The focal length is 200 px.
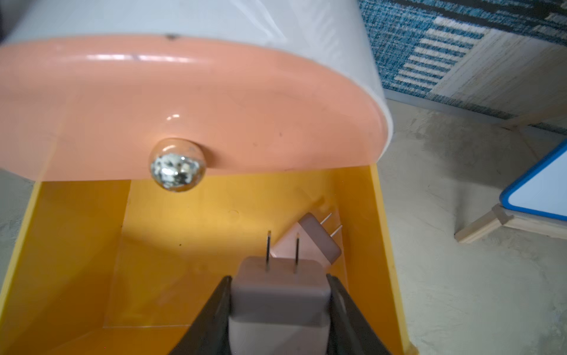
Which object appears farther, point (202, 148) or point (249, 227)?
point (249, 227)

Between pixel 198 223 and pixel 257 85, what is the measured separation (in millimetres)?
160

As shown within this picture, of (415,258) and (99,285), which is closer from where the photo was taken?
(99,285)

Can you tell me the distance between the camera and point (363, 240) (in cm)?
14.2

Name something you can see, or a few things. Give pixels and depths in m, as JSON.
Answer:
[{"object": "open yellow drawer", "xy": [77, 246], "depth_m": 0.144}, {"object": "pink plug", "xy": [280, 298], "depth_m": 0.086}]

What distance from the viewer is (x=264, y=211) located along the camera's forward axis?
0.193m

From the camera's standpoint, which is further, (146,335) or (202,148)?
(146,335)

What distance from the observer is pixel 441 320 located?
0.848ft

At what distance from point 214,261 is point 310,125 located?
15.3 centimetres

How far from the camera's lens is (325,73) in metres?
0.065

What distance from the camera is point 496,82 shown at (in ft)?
1.050

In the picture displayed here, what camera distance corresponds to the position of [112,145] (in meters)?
0.085

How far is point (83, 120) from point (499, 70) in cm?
48.6

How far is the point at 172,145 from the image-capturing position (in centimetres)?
8.2

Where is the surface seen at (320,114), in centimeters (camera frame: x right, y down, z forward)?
(1.6, -2.2, 7.7)

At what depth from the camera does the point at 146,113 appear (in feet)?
0.229

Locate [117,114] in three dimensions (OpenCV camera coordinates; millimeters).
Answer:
(-57, -20, 69)

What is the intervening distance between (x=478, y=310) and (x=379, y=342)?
330 millimetres
